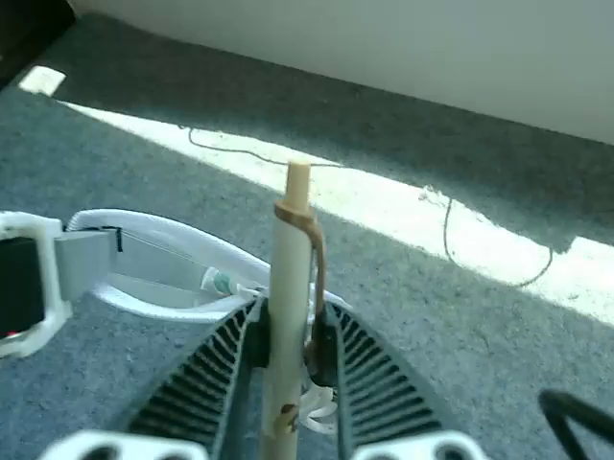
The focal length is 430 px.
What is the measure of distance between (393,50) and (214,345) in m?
0.44

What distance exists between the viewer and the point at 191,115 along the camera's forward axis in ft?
1.75

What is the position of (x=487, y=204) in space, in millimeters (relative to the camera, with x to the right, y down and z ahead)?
(165, -25, 422)

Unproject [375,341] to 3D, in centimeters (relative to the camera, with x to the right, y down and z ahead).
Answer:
(1.4, 2.8, 10.8)

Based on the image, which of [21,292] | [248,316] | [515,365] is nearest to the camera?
[248,316]

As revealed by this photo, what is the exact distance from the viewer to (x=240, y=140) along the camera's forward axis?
50.2 cm

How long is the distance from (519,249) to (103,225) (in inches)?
13.47

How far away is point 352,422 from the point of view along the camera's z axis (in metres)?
0.08

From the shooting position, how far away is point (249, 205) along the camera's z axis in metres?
0.45

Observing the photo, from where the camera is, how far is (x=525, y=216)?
0.41 metres

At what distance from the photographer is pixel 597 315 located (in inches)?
14.05

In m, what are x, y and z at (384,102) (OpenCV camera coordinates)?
(0.077, -0.151, 0.506)

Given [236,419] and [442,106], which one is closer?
[236,419]

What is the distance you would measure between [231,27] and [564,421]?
0.55m

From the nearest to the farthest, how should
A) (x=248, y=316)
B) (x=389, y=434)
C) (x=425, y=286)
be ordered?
(x=389, y=434), (x=248, y=316), (x=425, y=286)

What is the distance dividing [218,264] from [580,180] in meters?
0.38

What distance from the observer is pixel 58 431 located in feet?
1.18

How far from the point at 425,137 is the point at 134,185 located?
32.7 cm

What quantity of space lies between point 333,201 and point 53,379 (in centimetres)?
30.4

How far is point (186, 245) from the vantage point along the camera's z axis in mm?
204

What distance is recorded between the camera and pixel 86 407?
367mm

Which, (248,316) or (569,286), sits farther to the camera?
(569,286)

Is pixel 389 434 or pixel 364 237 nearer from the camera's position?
pixel 389 434
